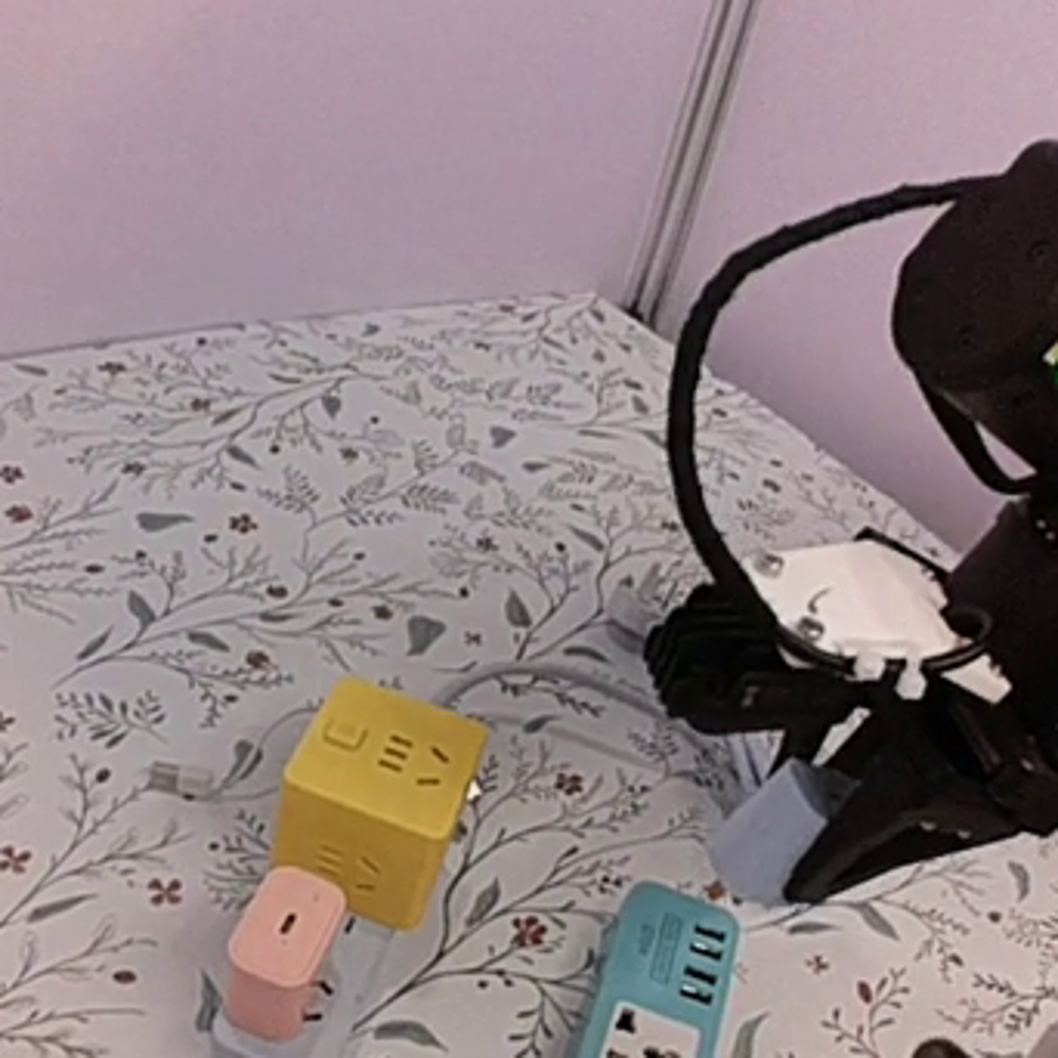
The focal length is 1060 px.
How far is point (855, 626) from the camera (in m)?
0.25
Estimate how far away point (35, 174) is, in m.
0.61
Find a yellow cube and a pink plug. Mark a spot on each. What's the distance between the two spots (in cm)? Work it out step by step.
Yellow cube: at (382, 765), depth: about 35.5 cm
Pink plug: at (286, 932), depth: about 31.4 cm
Offset in the image plane: about 5.4 cm
Depth offset = 35.5 - 31.4 = 4.1 cm
Distance = sqrt(offset in the image plane^2 + depth offset^2) = sqrt(5.4^2 + 4.1^2) = 6.8 cm
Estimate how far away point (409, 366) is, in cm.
78.2
